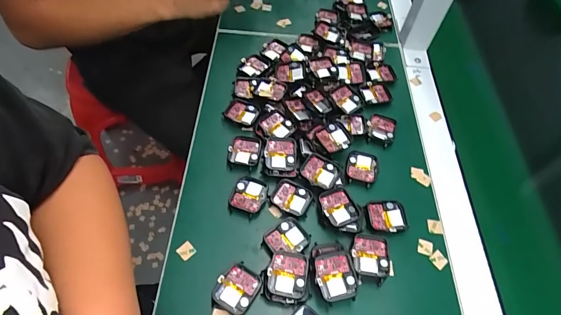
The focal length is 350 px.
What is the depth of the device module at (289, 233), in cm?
37.0
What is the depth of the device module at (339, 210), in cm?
38.8
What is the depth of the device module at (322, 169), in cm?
41.3
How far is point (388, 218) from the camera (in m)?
0.388
